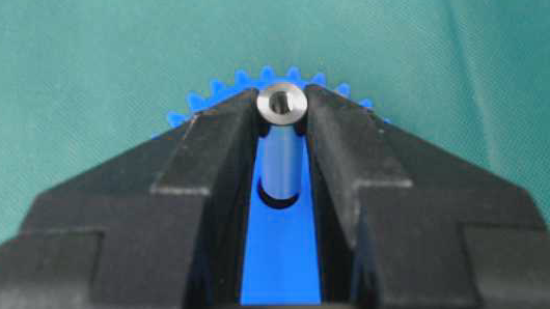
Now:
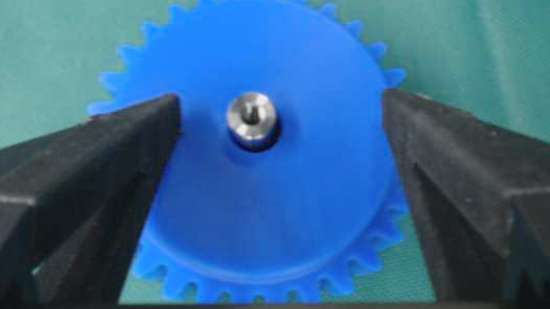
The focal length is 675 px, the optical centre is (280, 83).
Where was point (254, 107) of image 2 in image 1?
moved
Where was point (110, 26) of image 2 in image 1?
[157, 92]
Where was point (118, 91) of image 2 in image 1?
hidden
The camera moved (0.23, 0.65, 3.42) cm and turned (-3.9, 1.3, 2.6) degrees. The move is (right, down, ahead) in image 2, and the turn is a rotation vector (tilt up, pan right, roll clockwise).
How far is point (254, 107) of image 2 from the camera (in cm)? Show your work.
Match in image 1: it moved, so can't triangulate
Depth ≈ 16.5 cm
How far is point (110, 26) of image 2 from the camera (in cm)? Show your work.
Match in image 1: (157, 92)
Lens distortion: small
Corrected for the turn = (157, 92) rotated by (3.9, -1.3, -2.6) degrees = (140, 52)
Shift in x = 140 − 110 = 30 px
Pixels from centre = 140 − 280 = -140 px
Depth = (focal length × move right − pixels from centre × move ahead) / shift = (675 × 0.23 − (-140) × 3.42) / 30 = (155.25 − (-478.8)) / 30 = 634.05 / 30 = 21.1 cm
